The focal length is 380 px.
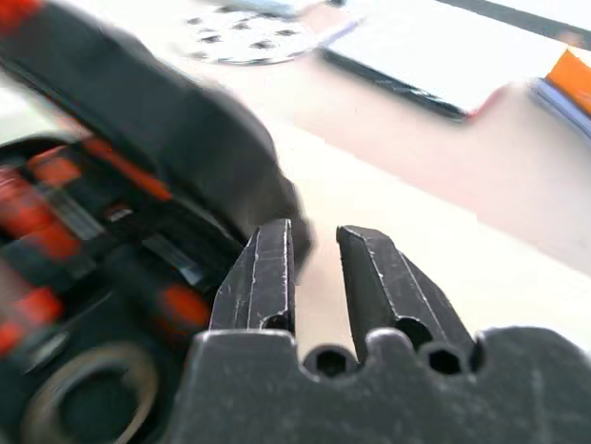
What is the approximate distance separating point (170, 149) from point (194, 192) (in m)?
0.02

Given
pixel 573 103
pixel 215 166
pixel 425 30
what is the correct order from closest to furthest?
pixel 215 166 < pixel 573 103 < pixel 425 30

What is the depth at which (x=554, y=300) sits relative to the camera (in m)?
0.26

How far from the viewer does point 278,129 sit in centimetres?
37.3

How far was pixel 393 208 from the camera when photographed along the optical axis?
30.7 cm

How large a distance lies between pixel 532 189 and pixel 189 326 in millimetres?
321

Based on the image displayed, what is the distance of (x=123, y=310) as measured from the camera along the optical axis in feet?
0.67

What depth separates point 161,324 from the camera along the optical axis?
19.2cm

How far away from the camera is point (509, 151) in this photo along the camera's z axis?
15.11 inches

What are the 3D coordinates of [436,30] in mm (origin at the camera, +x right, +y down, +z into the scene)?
(191, -259, 514)

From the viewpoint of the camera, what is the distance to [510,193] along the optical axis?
13.22 inches

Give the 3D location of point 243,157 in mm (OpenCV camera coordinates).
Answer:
(-18, -22, 132)

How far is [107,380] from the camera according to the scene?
0.591 feet

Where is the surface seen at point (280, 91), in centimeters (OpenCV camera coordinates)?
(-1.7, -14.7, 42.7)

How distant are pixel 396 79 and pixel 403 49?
73 mm

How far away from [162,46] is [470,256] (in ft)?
1.41

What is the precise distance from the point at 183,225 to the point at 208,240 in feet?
0.06

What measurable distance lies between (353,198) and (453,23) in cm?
46.7

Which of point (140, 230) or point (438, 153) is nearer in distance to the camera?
point (140, 230)

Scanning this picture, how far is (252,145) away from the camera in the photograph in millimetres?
133

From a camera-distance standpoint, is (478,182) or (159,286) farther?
(478,182)

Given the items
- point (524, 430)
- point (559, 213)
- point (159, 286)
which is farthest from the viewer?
point (559, 213)
